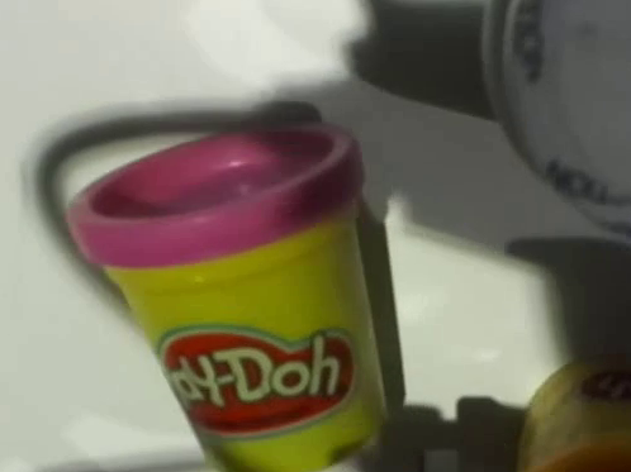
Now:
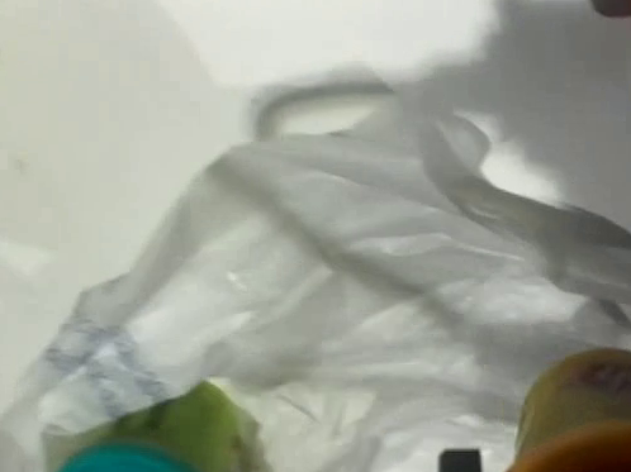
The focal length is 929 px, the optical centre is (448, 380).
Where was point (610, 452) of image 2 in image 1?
moved
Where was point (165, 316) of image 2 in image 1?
out of view
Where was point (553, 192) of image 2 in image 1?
out of view
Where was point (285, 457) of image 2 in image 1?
out of view
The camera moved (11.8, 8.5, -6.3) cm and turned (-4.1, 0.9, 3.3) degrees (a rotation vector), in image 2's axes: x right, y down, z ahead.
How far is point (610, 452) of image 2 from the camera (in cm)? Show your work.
Match in image 1: it moved, so can't triangulate
Estimated depth ≈ 15.0 cm
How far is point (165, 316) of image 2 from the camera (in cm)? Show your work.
Match in image 1: out of view, so can't triangulate
Estimated depth ≈ 27.1 cm
